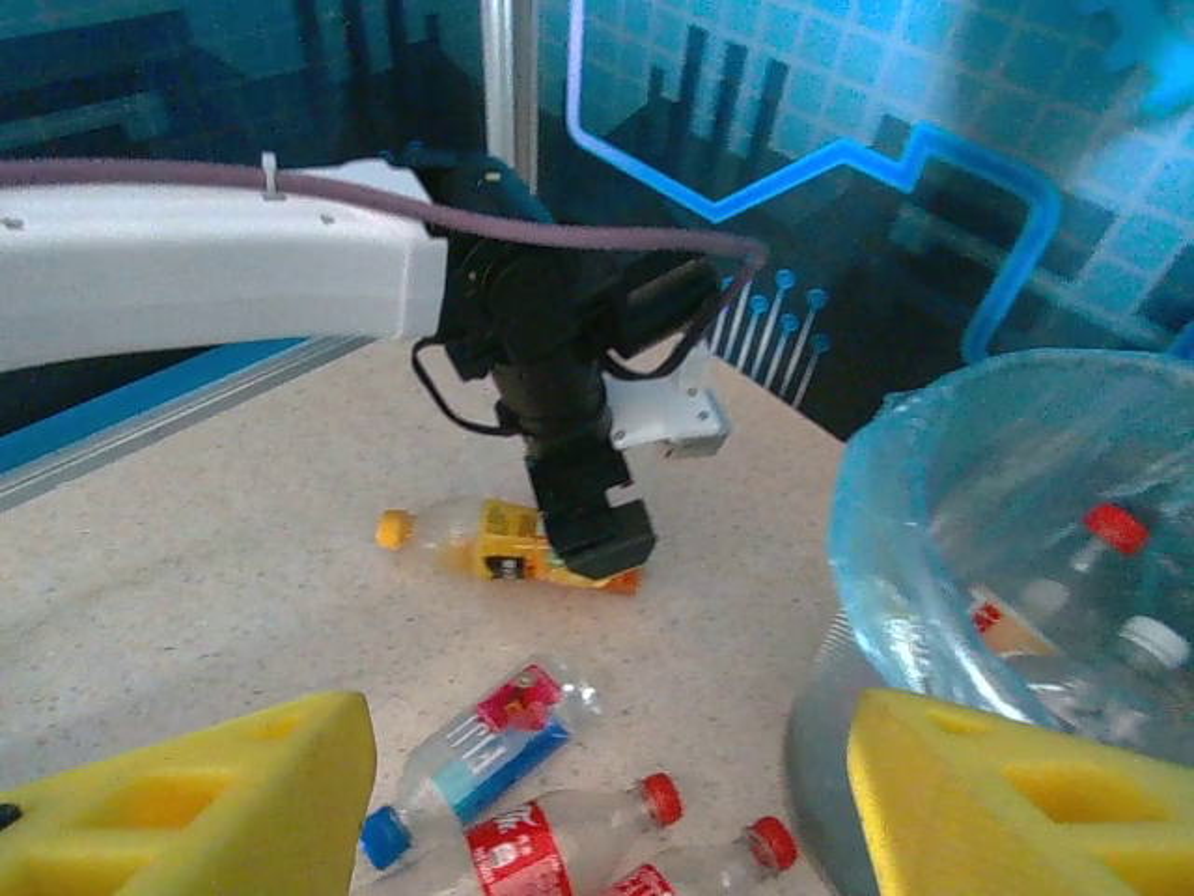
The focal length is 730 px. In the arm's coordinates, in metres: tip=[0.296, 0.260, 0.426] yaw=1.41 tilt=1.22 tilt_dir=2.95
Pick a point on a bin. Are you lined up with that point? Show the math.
Bin: pixel (1008, 523)
Where the gripper would land, going straight down: below the picture
Error right in the picture ≈ 0.257 m
Error up in the picture ≈ 0.223 m
Picture right, in the arm's axes = (cos(yaw), sin(yaw)) = (cos(1.41), sin(1.41)) = (0.160, 0.987)
Picture up, in the arm's axes = (-sin(yaw), cos(yaw)) = (-0.987, 0.160)
Move = error right × picture right + error up × picture up = 0.257 × (0.160, 0.987) + 0.223 × (-0.987, 0.160) = (-0.179, 0.289) m
Target = tip + move = (0.296, 0.260) + (-0.179, 0.289) = (0.117, 0.549) m
Length of the move = √((-0.179)² + 0.289²) = 0.340 m
Lined up (within 0.02 m)? 0.340 ≥ 0.02, so no
